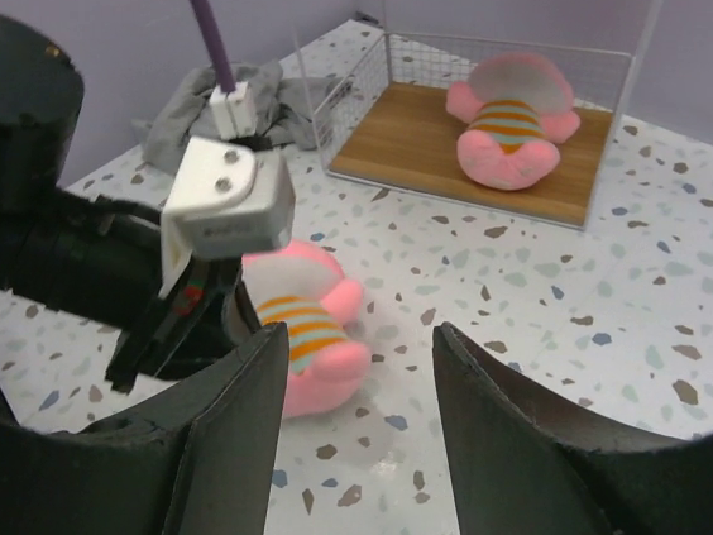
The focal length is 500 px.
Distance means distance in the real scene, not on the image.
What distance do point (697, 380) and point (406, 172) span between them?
0.341 metres

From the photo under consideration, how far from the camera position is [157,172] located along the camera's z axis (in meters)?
0.654

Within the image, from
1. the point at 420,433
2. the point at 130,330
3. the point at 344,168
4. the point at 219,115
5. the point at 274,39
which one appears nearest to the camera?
the point at 219,115

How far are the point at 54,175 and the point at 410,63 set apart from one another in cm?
62.6

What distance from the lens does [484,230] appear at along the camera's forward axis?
0.511 meters

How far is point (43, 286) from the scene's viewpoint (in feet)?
0.756

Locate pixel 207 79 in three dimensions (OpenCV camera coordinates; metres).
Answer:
(-0.185, -0.235, 0.622)

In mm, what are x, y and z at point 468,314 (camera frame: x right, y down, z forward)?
(102, 43, 451)

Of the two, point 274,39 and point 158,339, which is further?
point 274,39

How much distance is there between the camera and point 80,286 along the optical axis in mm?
234

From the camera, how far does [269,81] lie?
0.658 meters

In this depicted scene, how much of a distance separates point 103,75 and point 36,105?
0.552 metres

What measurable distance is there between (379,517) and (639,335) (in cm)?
26.1

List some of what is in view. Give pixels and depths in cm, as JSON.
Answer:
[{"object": "bottom board", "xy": [391, 138], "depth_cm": 60.9}]

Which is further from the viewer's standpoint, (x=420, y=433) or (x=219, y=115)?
(x=420, y=433)

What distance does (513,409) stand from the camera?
0.080 metres

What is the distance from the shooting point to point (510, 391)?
9.0 centimetres

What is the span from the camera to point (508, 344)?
0.426 m
